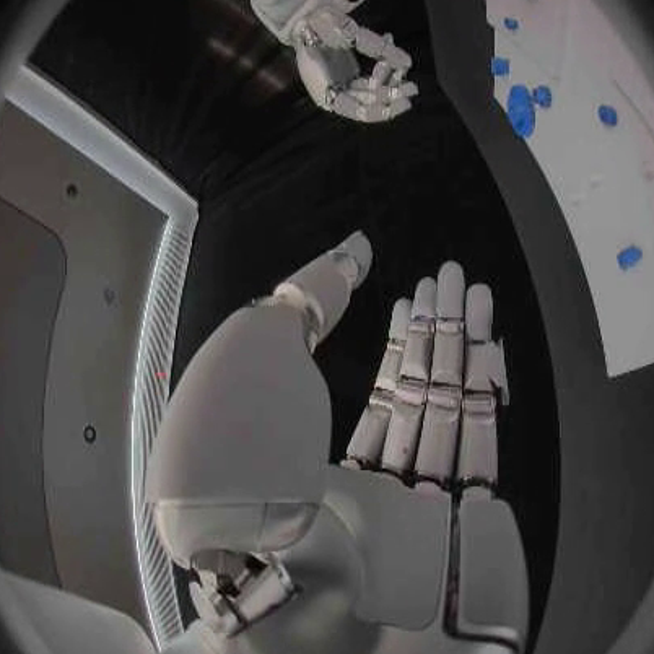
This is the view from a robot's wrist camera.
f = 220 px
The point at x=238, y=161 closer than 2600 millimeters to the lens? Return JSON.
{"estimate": true}
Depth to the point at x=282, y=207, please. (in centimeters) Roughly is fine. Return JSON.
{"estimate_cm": 107}
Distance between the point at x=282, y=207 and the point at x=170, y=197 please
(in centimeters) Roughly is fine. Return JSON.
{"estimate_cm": 111}
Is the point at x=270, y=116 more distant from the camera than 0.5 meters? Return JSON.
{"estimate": true}
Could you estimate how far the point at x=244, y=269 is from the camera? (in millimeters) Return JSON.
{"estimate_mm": 1080}
